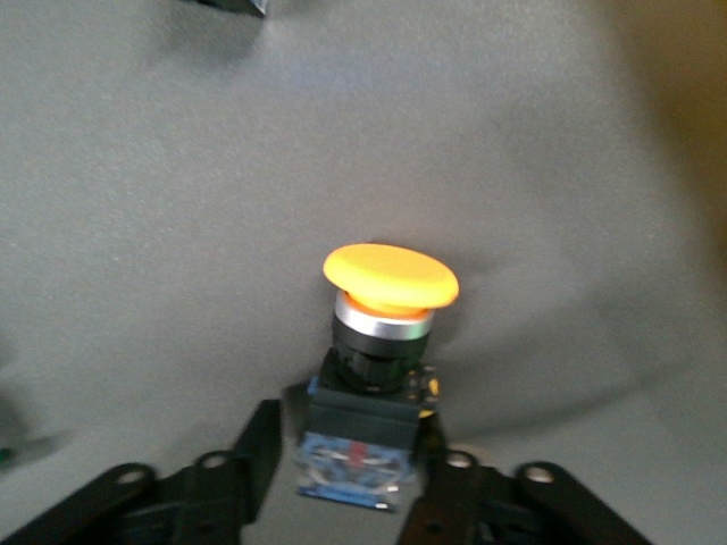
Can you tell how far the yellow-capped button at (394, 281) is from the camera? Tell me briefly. It's roughly 11.9 cm from the lens.
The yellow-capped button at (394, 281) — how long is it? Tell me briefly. It's 3.9 cm long.
